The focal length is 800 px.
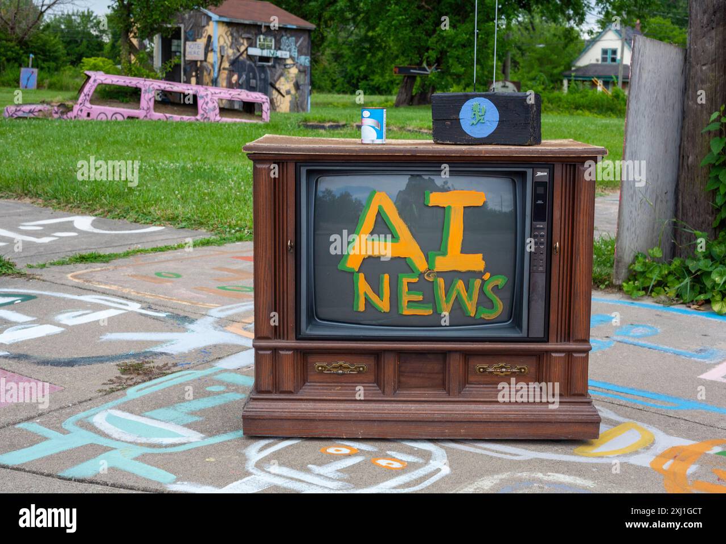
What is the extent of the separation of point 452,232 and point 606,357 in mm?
1916

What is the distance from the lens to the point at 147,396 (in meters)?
4.09

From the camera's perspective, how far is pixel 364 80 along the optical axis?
53.3m

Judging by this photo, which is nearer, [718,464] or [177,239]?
[718,464]

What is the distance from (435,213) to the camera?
3.49 m

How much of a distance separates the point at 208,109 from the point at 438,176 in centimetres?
1876

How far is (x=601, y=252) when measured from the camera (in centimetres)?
729

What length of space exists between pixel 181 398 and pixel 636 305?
3639mm

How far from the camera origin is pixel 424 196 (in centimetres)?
349

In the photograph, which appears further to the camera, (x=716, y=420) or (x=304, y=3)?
(x=304, y=3)

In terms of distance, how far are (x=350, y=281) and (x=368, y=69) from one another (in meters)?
36.8

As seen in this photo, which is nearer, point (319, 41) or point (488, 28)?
point (488, 28)

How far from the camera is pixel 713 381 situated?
4.51m

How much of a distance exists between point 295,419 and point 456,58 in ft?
95.3

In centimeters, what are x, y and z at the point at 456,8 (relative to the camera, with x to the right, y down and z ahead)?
(372, -1050, 3200)

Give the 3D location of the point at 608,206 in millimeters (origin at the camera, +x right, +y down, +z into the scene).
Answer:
(3409, -906, 11175)

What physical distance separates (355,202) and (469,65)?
2944 cm

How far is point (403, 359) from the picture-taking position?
3.60 metres

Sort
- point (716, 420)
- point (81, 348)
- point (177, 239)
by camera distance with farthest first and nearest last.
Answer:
point (177, 239), point (81, 348), point (716, 420)

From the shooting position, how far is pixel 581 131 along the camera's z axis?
20408mm

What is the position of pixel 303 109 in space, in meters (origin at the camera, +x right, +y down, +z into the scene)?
(-2.05, -5.59, 27.60)

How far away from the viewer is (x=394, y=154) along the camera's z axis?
340cm

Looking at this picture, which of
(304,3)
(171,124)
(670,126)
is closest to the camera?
(670,126)
